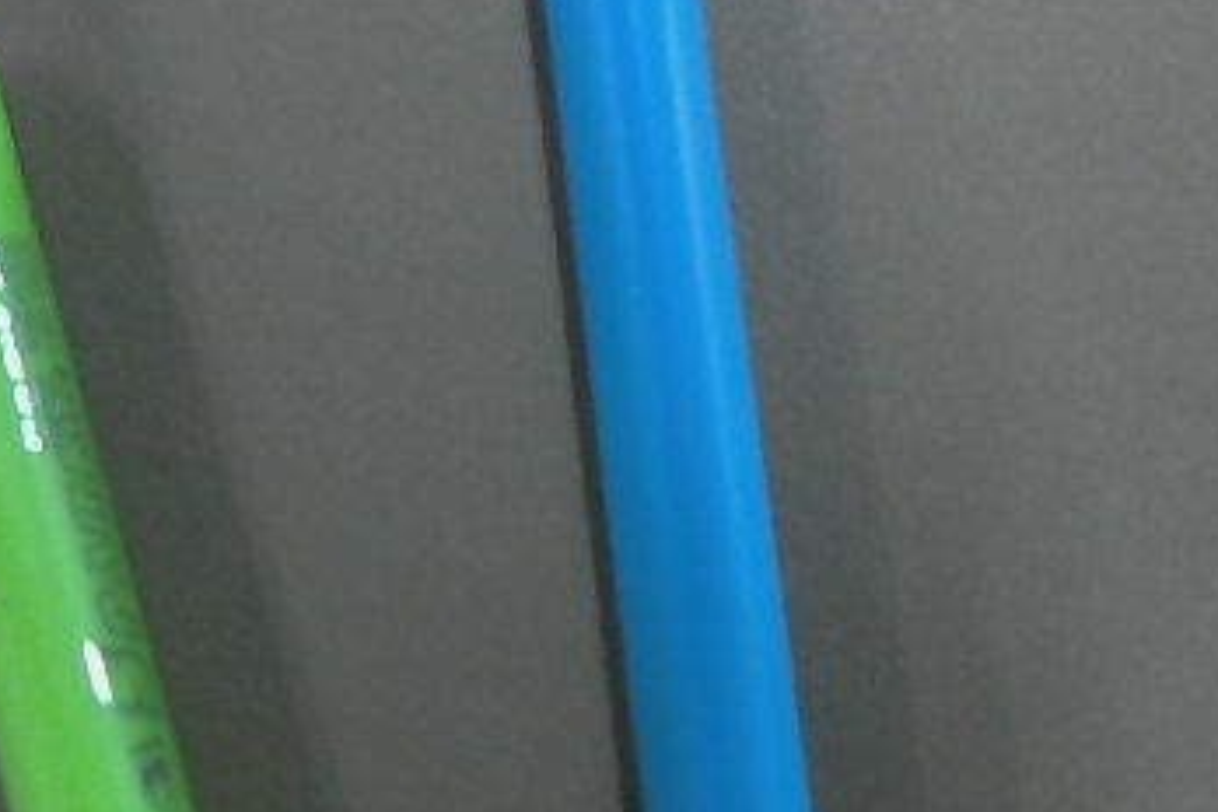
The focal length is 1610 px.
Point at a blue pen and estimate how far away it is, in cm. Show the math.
Pixel: (649, 218)
Edge pixels: (600, 444), (757, 425)
Apparent size = √((757 - 600)² + (444 - 425)²) = 158 px
True size ≈ 1.4 cm
Depth = focal length · true size / apparent size = 1610 · 1.4 / 158 = 14.3 cm
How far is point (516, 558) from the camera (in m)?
0.160
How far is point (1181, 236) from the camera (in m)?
0.168
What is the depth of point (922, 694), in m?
0.157
